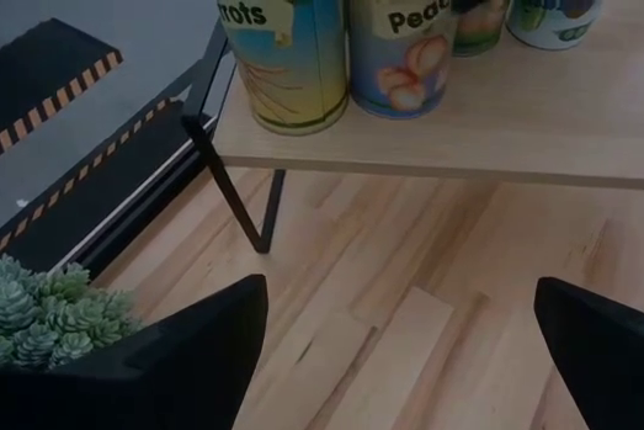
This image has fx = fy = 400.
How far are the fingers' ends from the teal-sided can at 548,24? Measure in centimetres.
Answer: 26.5 centimetres from the fingertips.
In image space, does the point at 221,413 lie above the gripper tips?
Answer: No.
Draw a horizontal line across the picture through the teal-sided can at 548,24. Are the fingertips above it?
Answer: No.
